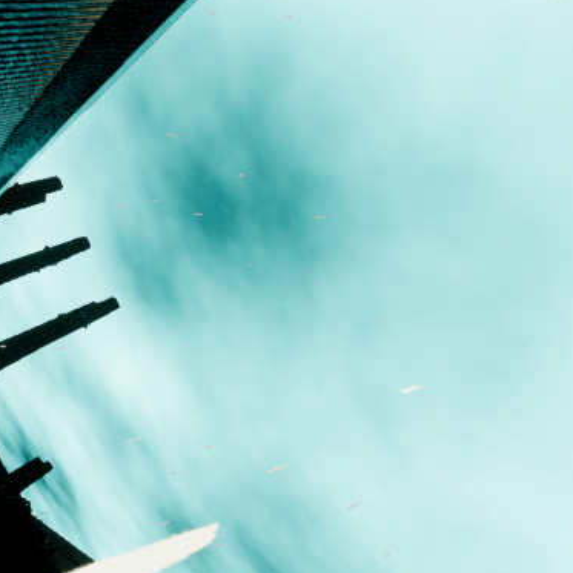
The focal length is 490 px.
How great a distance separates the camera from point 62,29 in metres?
2.76

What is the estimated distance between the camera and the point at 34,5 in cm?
241

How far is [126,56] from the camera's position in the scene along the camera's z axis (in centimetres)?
278

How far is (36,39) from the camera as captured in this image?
9.02 ft

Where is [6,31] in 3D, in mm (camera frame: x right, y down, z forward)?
(-1448, -1321, 2549)

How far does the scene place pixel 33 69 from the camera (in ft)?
10.3

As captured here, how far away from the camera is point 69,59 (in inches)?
124

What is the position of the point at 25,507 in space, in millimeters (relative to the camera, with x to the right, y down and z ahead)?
(-28454, 24081, 53698)

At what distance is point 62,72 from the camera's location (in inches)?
129

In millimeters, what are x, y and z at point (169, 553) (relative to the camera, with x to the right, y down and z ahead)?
(-94, 215, 396)

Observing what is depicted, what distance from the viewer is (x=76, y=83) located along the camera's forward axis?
3.23 meters

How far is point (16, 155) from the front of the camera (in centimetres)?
430
